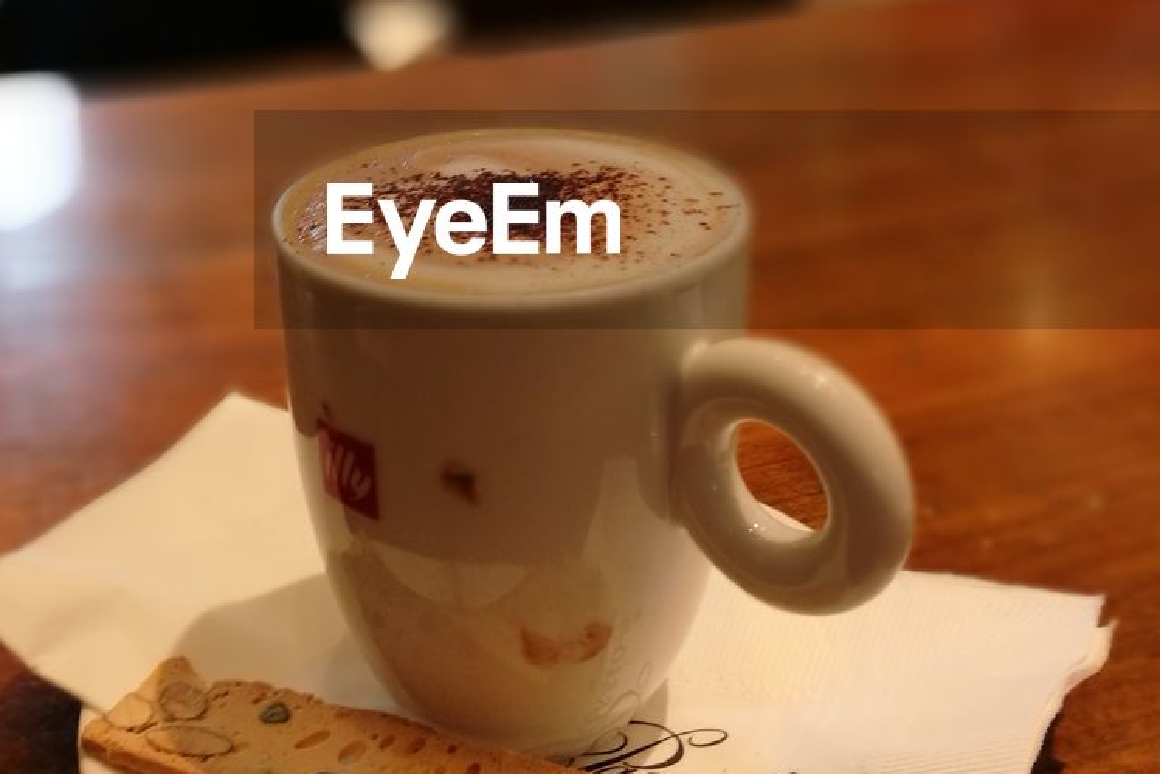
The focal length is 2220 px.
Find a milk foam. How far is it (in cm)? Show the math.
Position in the image: (562, 169)
Endpoints: (279, 210), (740, 205)
Apparent size = sqrt((740 - 279)^2 + (210 - 205)^2) = 461 px
Actual size: about 8.3 cm
Depth = focal length * actual size / apparent size = 2220 * 8.3 / 461 = 40.0 cm
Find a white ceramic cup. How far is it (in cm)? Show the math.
Position in the image: (565, 483)
Endpoints: (304, 466), (911, 501)
Apparent size = sqrt((911 - 304)^2 + (501 - 466)^2) = 608 px
Actual size: about 10.2 cm
Depth = focal length * actual size / apparent size = 2220 * 10.2 / 608 = 37.2 cm
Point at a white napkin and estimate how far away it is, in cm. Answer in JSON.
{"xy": [728, 731], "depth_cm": 39.9}
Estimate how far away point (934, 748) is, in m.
0.384
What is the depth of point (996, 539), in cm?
48.0
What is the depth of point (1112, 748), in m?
0.406
